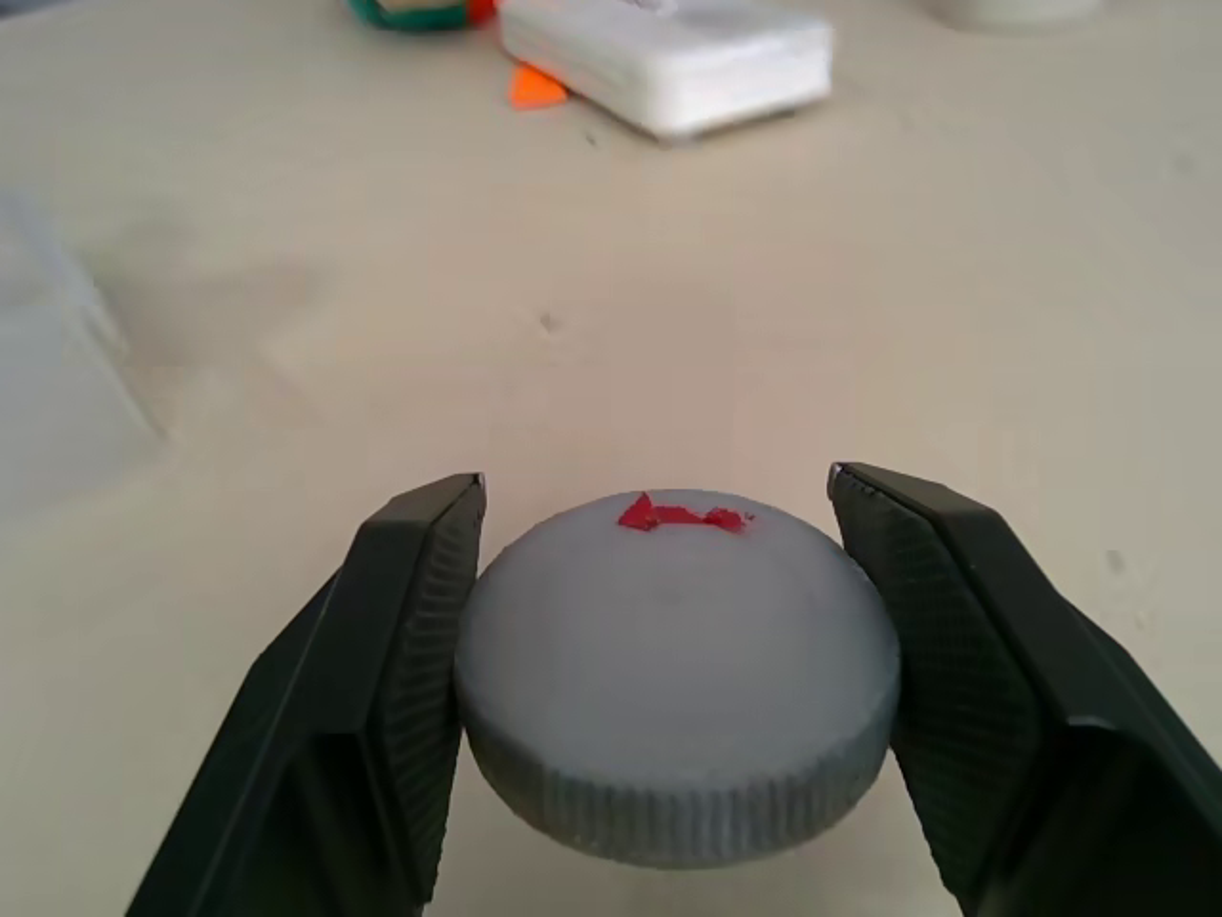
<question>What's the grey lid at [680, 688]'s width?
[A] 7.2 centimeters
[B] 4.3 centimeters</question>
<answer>B</answer>
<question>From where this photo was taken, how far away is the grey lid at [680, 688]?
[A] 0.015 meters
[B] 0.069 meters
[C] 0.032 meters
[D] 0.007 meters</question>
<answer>B</answer>
